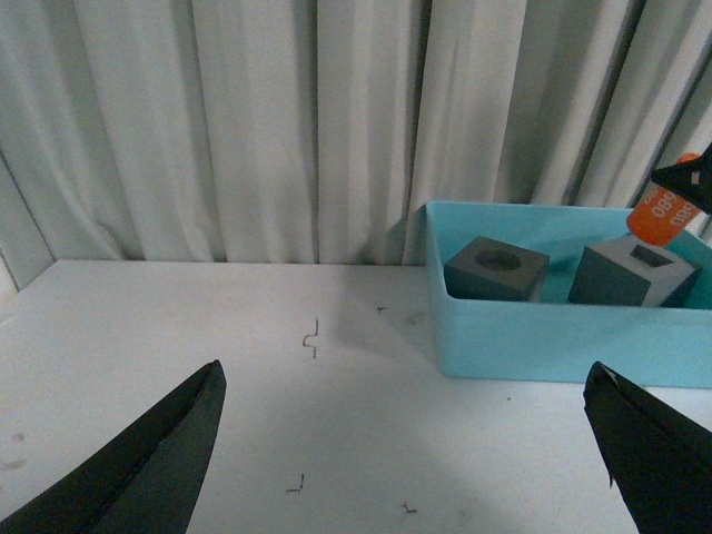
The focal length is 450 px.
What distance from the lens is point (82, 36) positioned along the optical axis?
0.473 m

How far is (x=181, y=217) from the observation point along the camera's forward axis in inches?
23.54

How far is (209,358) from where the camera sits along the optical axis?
0.489m

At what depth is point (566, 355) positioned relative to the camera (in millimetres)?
435

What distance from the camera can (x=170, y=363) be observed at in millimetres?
482

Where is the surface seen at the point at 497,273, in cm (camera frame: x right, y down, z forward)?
(15.3, 0.0, 47.7)

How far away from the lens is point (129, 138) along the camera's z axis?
53.4 cm

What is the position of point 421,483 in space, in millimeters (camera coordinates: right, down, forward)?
(54, 173, 364)

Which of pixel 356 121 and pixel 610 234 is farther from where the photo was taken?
pixel 610 234

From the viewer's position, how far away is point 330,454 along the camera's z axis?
38.7 centimetres

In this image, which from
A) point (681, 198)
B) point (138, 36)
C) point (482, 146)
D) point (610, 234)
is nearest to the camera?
point (681, 198)

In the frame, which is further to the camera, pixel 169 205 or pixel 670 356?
pixel 169 205

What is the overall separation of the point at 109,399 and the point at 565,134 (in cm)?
59.6

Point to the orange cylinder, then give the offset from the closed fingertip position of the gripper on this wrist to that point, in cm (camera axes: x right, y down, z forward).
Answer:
[665, 209], offset (27.4, -8.0, 30.0)

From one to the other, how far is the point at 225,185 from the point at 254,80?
13.9cm

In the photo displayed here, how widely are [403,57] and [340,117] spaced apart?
9.5 cm

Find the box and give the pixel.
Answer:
[556, 328]

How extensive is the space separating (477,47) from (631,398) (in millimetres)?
488

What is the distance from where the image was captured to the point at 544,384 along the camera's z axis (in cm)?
46.0
